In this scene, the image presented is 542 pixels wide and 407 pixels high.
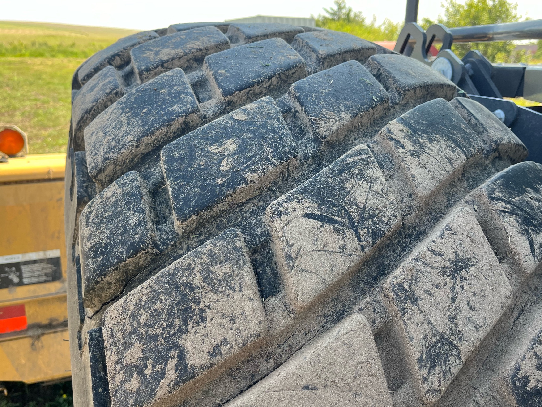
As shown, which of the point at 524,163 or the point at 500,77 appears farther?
the point at 500,77

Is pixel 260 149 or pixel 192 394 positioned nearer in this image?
pixel 192 394

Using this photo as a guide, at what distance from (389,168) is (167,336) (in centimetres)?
44

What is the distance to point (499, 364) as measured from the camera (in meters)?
0.67

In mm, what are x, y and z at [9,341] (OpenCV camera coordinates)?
(-1034, 543, 1841)

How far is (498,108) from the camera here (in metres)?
1.16

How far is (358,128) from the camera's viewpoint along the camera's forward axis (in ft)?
2.85

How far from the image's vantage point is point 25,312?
6.02 feet

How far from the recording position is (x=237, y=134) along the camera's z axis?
791mm

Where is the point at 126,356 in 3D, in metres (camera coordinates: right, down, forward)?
(-0.20, 0.21, 0.65)

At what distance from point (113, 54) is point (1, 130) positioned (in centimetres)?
89

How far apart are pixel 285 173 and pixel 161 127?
276 millimetres

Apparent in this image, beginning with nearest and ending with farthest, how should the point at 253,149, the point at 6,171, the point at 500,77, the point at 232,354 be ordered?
the point at 232,354, the point at 253,149, the point at 500,77, the point at 6,171

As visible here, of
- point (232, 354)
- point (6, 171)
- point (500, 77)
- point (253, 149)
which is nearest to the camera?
point (232, 354)

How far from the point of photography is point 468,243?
700 millimetres

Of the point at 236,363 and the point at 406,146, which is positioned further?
the point at 406,146

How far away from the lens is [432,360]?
2.05 feet

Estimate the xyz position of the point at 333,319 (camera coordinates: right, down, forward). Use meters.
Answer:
(0.09, 0.17, 0.66)

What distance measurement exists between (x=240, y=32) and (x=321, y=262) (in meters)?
0.83

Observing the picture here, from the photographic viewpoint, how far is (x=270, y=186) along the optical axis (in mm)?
772

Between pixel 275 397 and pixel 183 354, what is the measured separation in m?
0.13

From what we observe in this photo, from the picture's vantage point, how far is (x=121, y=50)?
132 cm

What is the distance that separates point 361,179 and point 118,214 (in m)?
0.41
